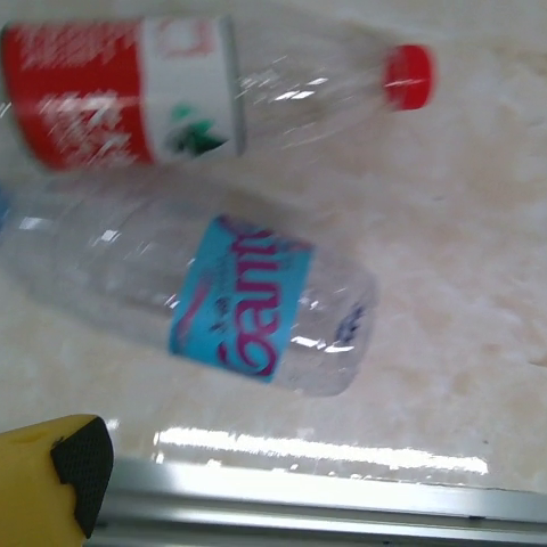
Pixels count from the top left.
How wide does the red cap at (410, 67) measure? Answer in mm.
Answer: 24
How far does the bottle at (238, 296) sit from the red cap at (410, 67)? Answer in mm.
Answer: 142
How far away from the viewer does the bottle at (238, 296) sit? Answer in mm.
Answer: 182
